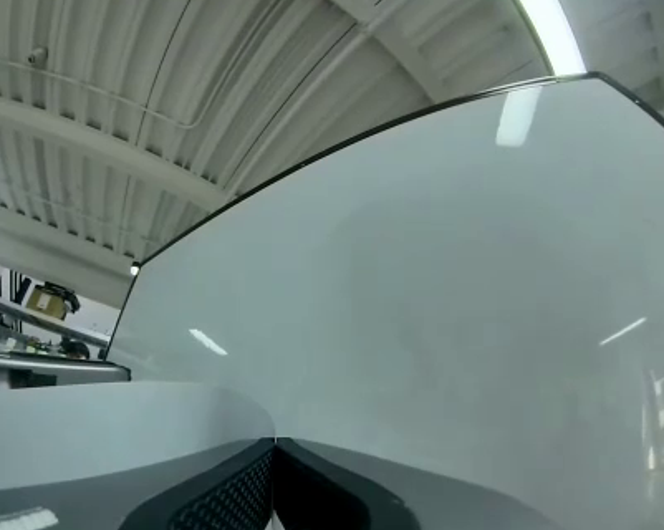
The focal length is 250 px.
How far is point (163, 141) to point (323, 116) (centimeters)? 111.9 cm
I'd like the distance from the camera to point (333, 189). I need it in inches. 15.5 in
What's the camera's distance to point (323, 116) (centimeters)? 152.5 cm
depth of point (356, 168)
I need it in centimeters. 39.6 cm
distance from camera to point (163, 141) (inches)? 59.0 in
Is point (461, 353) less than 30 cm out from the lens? yes
